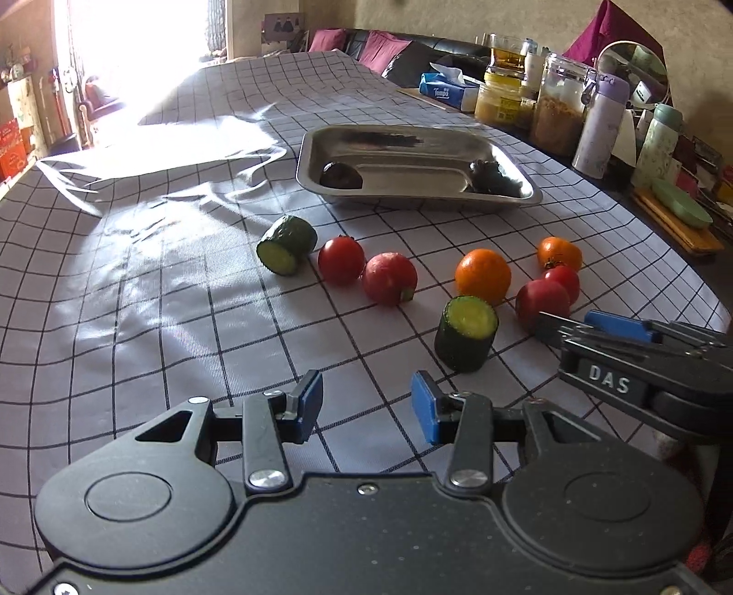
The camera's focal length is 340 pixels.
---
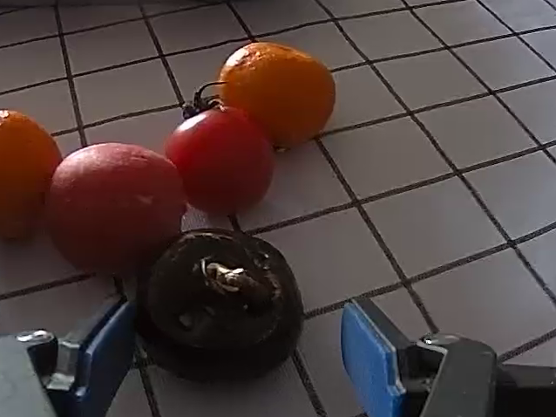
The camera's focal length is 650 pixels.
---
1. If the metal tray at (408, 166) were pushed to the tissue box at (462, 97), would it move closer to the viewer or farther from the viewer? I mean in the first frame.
farther
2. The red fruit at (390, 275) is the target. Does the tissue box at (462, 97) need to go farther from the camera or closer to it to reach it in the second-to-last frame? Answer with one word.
closer
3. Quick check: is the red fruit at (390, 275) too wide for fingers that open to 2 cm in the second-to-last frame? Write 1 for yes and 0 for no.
1
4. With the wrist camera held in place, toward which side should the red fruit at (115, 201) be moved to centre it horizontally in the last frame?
right
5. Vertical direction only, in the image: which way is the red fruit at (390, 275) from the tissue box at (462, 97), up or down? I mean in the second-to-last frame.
down
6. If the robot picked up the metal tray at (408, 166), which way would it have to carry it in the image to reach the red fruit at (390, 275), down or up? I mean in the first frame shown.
down
